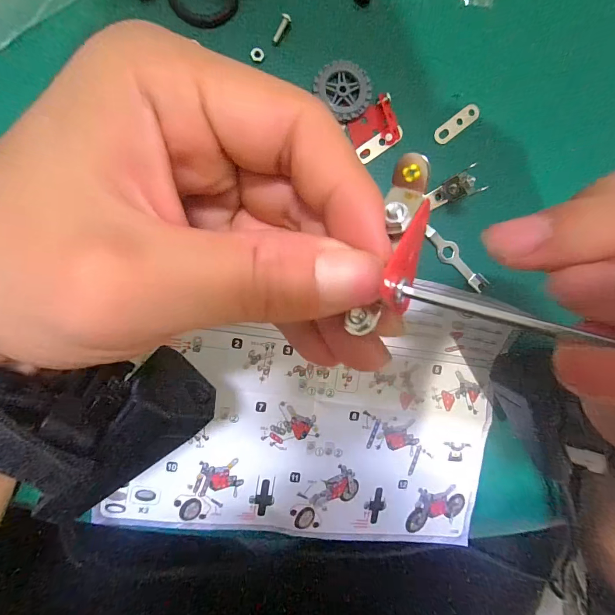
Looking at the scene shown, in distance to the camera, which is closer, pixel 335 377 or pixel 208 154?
pixel 208 154

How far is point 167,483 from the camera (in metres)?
0.199

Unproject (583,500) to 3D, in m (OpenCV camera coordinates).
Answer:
(0.177, 0.124, 0.210)

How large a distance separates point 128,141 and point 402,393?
0.188 meters

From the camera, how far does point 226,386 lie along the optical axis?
0.196m

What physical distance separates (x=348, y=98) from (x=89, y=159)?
0.532 ft

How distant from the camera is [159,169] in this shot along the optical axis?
7.7 cm

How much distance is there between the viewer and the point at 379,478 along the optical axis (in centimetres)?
21.1

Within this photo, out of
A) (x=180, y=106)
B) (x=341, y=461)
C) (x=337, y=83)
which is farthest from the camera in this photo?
(x=341, y=461)

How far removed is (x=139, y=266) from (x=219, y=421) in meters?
0.154

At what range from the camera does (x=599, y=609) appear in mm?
218

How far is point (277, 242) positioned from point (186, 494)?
7.29 inches

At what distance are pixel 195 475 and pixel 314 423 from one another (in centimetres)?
7.4

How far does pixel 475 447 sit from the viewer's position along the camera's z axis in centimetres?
21.4

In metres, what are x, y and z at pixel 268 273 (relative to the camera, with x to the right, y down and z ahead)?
(-0.009, -0.008, 0.075)

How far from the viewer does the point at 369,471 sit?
0.687 feet

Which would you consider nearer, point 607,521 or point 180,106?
point 180,106

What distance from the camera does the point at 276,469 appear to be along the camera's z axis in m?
0.203

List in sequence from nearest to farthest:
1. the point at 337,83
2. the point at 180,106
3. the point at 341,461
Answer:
the point at 180,106 < the point at 337,83 < the point at 341,461

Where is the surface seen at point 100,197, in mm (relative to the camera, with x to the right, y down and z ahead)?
(-44, -23, 70)

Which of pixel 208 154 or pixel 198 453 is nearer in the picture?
pixel 208 154

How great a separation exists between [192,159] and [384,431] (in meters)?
0.188

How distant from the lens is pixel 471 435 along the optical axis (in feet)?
0.701
